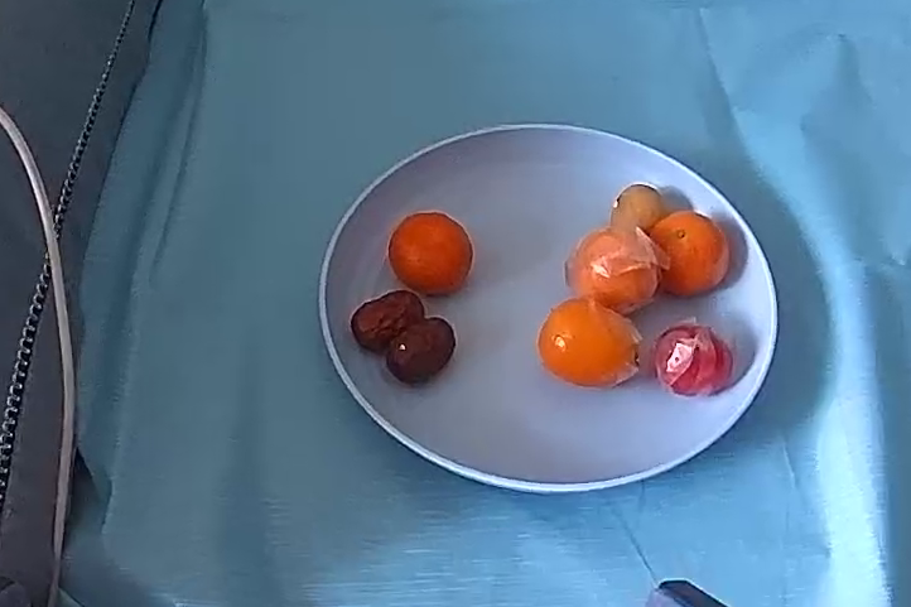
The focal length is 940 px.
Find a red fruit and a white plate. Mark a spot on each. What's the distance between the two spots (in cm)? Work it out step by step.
Red fruit: pixel (689, 357), depth ~ 35.5 cm
White plate: pixel (529, 192), depth ~ 43.6 cm
Difference across the image ~ 9.3 cm
Depth difference = 43.6 - 35.5 = 8.1 cm
Straight-line distance = sqrt(difference across the image**2 + depth difference**2) = sqrt(9.3**2 + 8.1**2) = 12.3 cm
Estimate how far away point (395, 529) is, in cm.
36.0
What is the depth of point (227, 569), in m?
0.350
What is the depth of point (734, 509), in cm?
34.6
